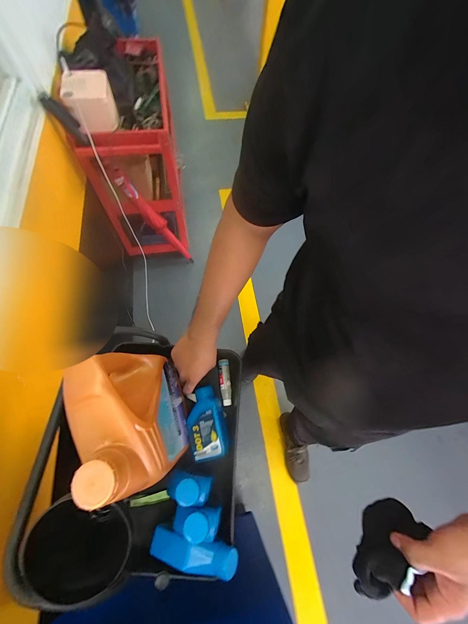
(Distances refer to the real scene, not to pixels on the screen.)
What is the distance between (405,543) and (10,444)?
617 millimetres

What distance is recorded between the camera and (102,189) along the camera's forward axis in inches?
39.41

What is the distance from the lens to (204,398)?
0.538 meters

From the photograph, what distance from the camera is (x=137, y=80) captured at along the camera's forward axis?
39.79 inches

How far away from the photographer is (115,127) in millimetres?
899

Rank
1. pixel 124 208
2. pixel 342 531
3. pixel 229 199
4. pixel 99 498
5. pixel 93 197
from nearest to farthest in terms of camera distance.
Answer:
pixel 99 498, pixel 229 199, pixel 93 197, pixel 124 208, pixel 342 531

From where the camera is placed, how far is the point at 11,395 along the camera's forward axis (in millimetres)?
453

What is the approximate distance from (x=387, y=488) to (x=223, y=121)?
275.6 cm

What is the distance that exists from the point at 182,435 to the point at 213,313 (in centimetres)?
26.2

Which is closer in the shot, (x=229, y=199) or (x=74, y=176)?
(x=229, y=199)

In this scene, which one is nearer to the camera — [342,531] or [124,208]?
[124,208]

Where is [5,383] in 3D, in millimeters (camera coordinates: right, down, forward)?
(-408, 127, 447)

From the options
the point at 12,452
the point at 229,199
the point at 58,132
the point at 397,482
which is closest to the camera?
the point at 229,199

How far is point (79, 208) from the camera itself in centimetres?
102.6

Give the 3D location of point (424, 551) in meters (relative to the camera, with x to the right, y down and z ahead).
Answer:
(0.203, 0.255, 0.267)

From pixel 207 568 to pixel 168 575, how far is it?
7.2 cm

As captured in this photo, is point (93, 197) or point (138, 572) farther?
point (93, 197)

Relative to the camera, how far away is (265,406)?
127.0 cm

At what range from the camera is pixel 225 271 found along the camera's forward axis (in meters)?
0.424

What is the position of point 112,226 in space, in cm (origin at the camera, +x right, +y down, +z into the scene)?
(-56.9, -40.1, 117.6)

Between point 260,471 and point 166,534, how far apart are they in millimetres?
854

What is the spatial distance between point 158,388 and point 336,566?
1.478 meters

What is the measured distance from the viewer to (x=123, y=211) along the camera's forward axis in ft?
3.743
